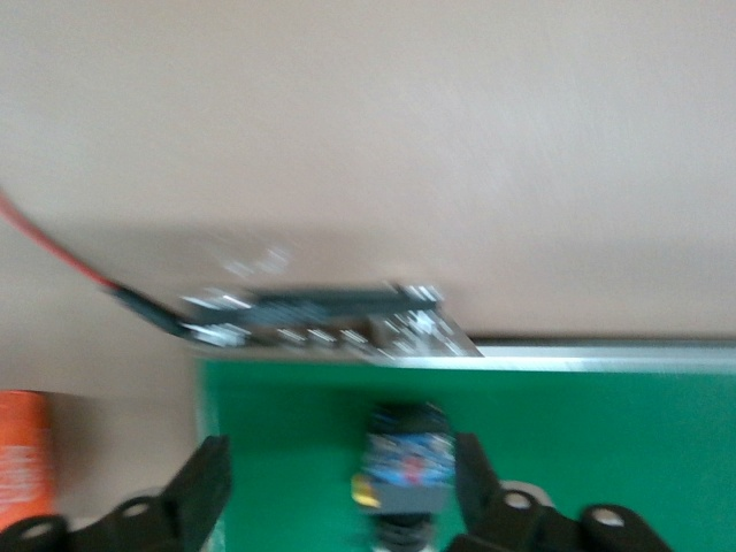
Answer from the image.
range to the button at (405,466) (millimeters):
191
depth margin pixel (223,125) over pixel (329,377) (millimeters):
34
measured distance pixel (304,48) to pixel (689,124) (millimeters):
227
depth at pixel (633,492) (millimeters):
232
